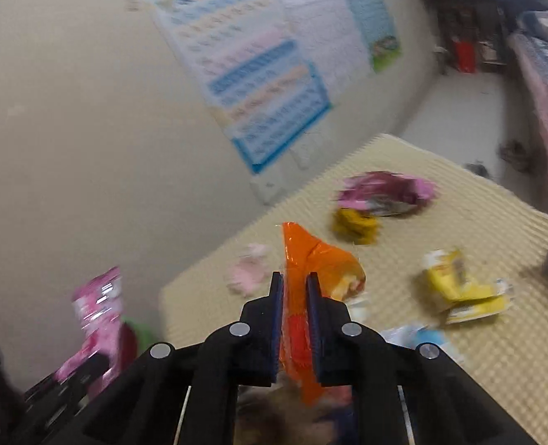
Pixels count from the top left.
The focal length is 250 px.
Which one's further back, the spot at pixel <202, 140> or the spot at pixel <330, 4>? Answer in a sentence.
From the camera's viewpoint, the farther of the spot at pixel <202, 140> and the spot at pixel <330, 4> is the spot at pixel <330, 4>.
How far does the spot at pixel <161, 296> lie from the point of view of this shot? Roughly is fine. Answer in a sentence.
The z-distance from the camera to the spot at pixel <161, 296> is 0.44m.
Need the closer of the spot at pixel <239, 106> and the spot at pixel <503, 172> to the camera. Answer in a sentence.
Looking at the spot at pixel <239, 106> and the spot at pixel <503, 172>, what sits nearer the lens is the spot at pixel <239, 106>.
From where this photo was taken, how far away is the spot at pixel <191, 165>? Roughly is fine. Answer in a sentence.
Judging by eye, the spot at pixel <191, 165> is 0.59m from the camera.
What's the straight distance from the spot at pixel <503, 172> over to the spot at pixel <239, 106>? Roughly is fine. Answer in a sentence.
The Euclidean distance from the spot at pixel <503, 172> to the spot at pixel <239, 106> measures 1.06m.
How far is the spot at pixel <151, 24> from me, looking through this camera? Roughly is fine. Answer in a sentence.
The camera sees the spot at pixel <151, 24> at a depth of 0.40m.
